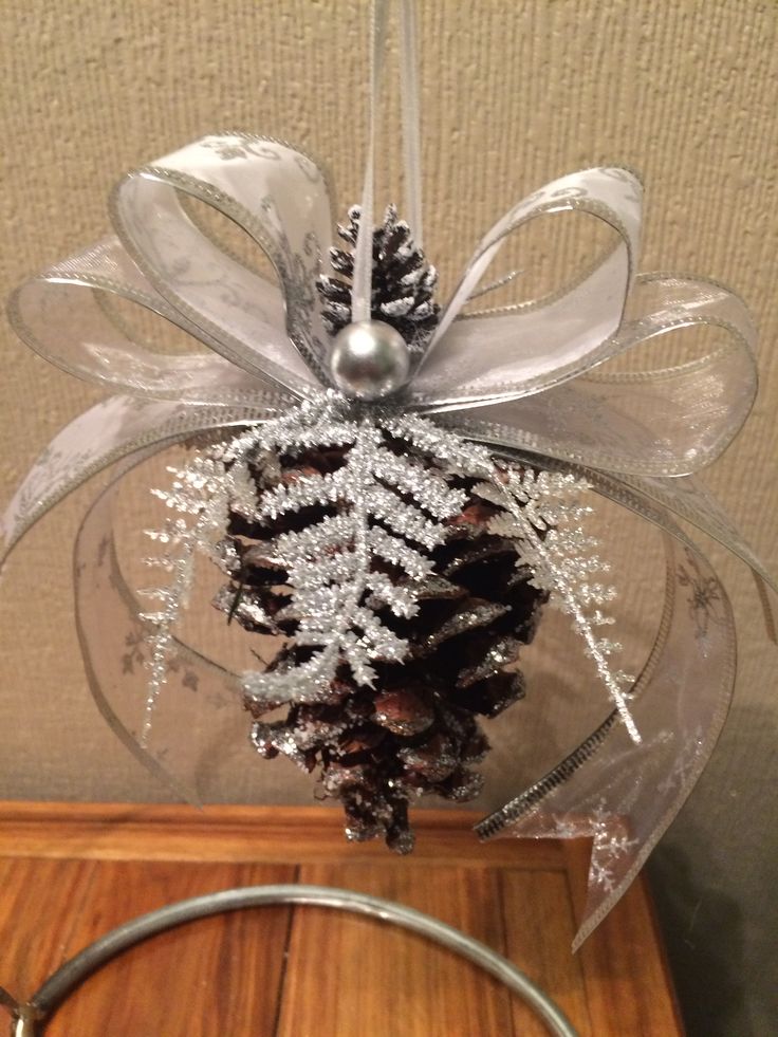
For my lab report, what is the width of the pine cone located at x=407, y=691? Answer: 2.8 in
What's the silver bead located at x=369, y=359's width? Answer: 0.7 in
